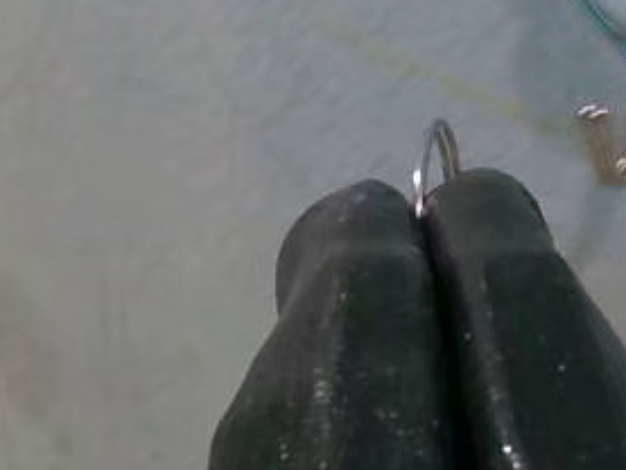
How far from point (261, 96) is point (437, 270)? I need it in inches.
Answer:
5.0 in
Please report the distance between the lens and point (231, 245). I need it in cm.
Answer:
22.1 cm
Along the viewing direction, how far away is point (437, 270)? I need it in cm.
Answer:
7.9 cm
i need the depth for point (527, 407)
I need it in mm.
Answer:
62 mm
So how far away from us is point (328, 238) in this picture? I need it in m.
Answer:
0.080 m
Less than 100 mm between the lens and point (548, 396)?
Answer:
yes
